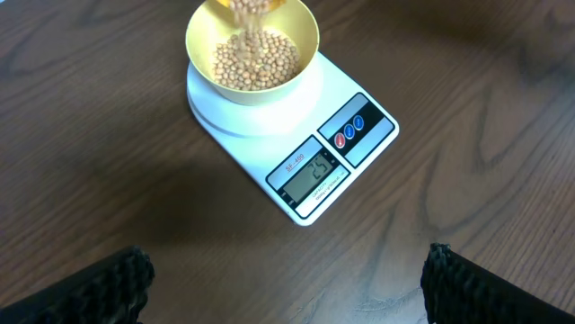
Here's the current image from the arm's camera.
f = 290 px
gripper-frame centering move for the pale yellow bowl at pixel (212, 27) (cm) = left: 7.6, up: 6.6
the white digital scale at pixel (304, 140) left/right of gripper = right
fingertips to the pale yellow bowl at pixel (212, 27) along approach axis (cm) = 24.6
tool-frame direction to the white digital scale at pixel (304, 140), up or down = down
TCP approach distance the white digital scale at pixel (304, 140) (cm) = 20.3
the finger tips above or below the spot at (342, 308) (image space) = above
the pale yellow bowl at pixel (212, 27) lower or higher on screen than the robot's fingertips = higher
